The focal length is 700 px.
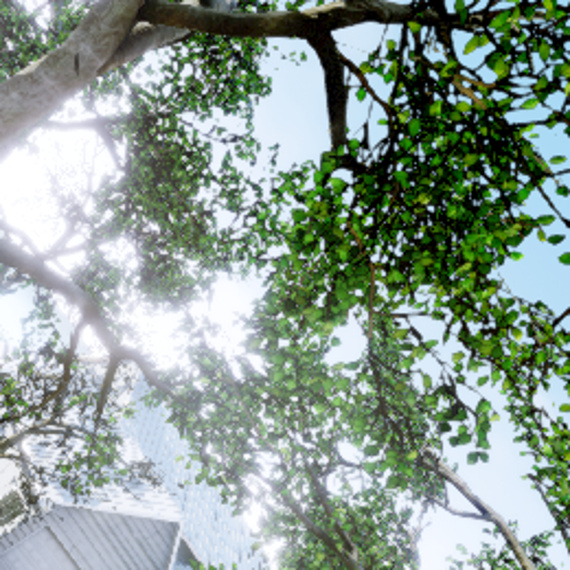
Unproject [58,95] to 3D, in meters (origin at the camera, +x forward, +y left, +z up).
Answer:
(5.54, 1.83, 1.48)

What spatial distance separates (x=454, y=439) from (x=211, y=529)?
30425 millimetres

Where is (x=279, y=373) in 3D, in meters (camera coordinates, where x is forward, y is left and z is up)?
(5.96, 0.09, -0.78)

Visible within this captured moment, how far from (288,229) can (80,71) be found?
4401 millimetres

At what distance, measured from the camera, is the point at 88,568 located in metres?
21.1

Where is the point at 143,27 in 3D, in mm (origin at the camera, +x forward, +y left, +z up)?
(6350, 1295, 2215)

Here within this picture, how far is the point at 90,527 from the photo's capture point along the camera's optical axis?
68.5 feet

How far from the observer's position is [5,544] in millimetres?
19655

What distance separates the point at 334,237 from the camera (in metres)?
5.88

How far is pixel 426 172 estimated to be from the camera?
6.07 metres

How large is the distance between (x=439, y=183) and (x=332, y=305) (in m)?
1.54

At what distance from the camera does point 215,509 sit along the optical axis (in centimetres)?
3544

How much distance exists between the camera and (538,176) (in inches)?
228

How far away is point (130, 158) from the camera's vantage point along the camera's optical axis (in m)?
15.2

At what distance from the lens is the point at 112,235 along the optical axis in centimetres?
1506
